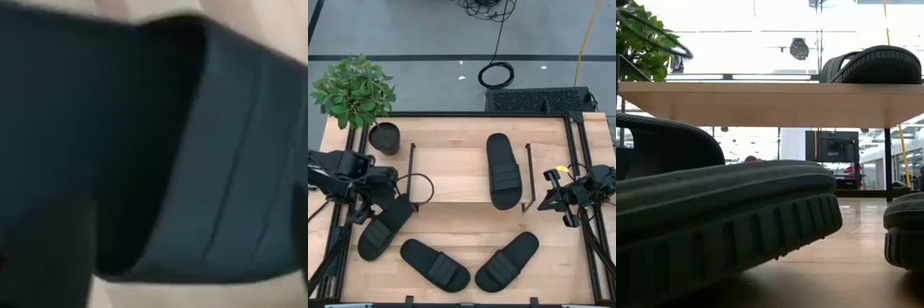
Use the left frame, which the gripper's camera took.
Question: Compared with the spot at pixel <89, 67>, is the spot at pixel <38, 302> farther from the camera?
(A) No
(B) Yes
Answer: A

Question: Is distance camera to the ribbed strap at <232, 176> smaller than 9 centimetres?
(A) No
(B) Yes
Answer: A

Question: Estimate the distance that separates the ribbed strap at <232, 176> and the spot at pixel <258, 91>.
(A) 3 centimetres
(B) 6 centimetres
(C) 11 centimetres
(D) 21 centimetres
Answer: A

